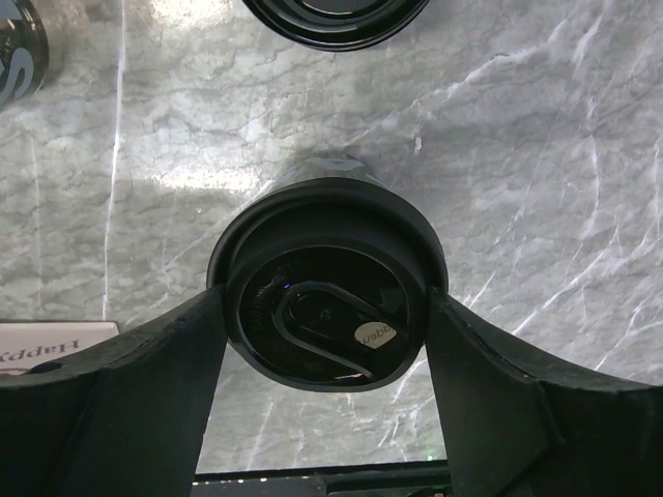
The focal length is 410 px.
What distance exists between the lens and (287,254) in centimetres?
13.1

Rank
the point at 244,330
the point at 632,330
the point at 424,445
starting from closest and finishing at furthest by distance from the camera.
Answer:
the point at 244,330, the point at 632,330, the point at 424,445

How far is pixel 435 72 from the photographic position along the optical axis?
0.202 metres

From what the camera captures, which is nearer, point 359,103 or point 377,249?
point 377,249

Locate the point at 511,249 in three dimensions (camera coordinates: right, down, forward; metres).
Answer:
(0.107, 0.002, 0.252)

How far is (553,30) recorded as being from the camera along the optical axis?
0.194 metres

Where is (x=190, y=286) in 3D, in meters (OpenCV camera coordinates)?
(-0.096, 0.026, 0.261)

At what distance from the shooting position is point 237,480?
0.364m

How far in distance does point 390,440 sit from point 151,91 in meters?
0.309

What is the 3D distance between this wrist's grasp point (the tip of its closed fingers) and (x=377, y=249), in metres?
0.033

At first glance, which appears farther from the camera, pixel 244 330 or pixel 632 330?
pixel 632 330

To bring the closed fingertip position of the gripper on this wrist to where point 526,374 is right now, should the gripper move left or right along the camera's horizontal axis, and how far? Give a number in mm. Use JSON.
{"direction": "right", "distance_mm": 38}

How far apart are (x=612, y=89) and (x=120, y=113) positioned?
25.5 cm

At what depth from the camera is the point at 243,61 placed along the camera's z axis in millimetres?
198

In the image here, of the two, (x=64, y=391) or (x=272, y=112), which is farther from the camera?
(x=272, y=112)

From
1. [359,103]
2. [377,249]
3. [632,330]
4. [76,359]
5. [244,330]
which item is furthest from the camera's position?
[632,330]

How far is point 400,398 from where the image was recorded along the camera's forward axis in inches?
12.40

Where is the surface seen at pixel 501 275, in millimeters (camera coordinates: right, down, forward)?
(105, 19, 262)

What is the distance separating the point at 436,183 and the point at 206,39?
0.140 meters

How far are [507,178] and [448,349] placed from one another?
14.8 centimetres

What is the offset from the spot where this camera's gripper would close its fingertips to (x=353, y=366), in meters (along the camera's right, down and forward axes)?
(0.011, 0.026, 0.001)

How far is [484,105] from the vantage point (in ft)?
0.690

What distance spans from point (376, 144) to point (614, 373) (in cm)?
25.8

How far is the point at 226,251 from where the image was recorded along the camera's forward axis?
0.470 feet

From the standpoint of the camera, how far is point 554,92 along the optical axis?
8.18 inches

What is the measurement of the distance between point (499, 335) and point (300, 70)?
16.1 cm

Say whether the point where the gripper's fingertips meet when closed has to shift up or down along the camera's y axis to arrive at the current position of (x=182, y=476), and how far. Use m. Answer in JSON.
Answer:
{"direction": "down", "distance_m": 0.042}
